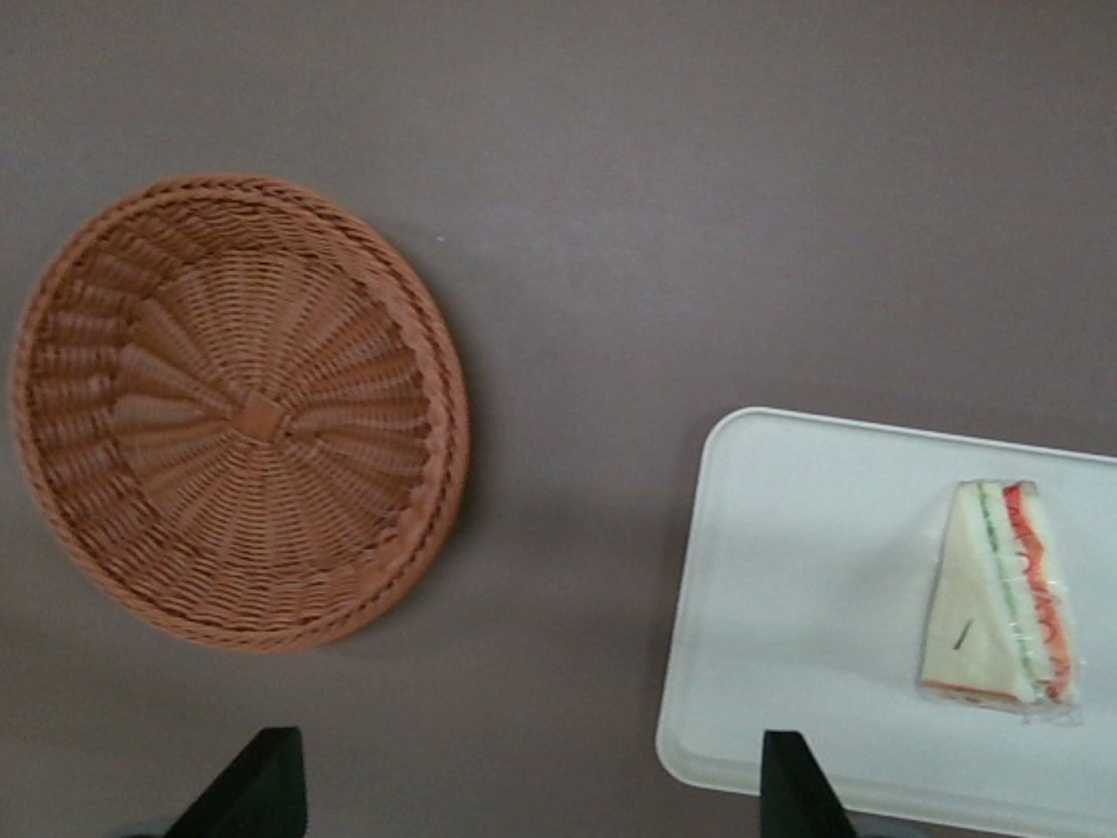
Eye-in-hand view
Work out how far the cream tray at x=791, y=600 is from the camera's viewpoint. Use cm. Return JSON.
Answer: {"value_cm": 52.2}
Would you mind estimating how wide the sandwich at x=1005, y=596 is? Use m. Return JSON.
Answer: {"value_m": 0.077}
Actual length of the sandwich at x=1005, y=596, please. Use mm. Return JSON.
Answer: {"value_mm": 140}
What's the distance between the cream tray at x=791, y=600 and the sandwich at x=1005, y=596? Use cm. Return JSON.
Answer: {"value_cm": 12.9}
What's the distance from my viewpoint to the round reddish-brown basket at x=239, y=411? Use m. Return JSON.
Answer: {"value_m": 0.515}
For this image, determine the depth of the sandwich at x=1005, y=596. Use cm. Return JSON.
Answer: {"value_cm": 45.6}
